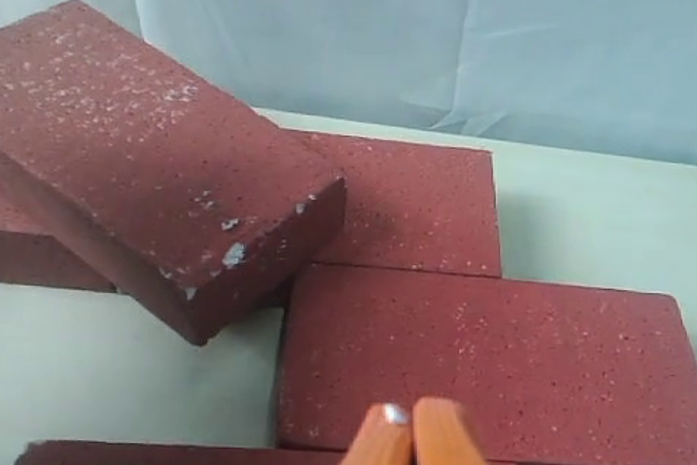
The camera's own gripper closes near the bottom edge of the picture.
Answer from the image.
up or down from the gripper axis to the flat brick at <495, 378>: down
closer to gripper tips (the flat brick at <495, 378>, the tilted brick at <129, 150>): flat brick
